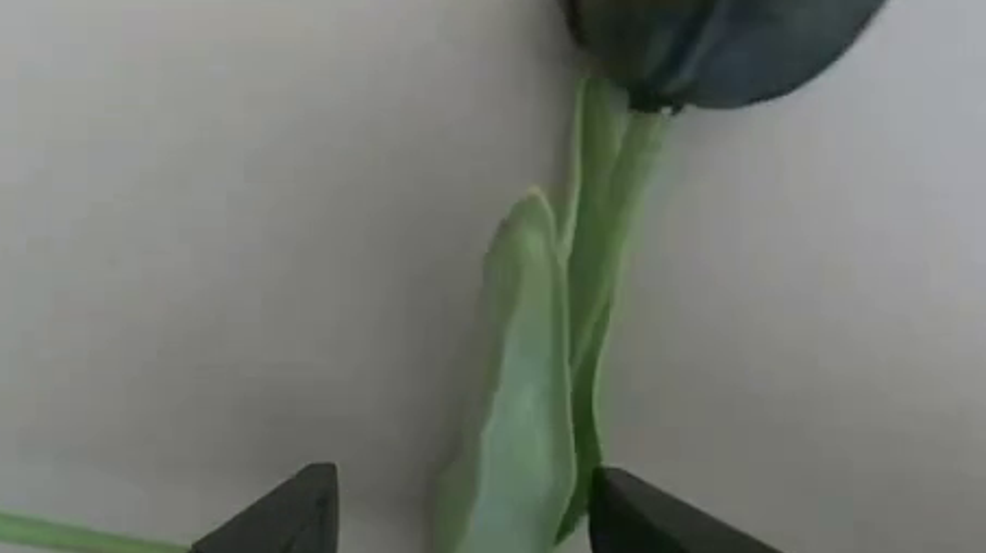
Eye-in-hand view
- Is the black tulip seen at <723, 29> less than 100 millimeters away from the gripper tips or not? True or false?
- true
